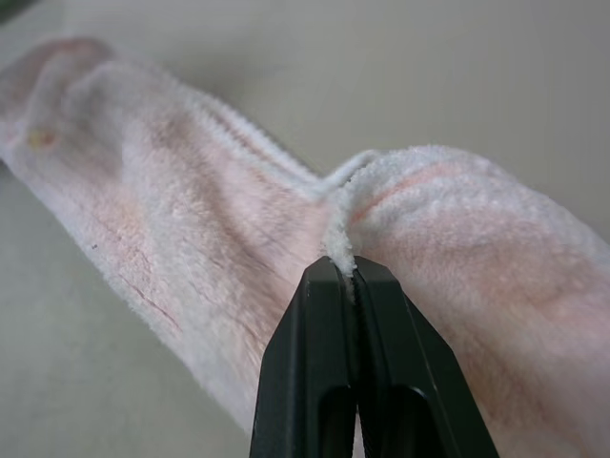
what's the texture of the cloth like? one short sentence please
it looks soft and fuzzy, like terry towelling.
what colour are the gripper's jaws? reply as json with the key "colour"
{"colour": "black"}
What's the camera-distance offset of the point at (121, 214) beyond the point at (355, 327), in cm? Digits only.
8.3
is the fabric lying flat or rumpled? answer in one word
rumpled
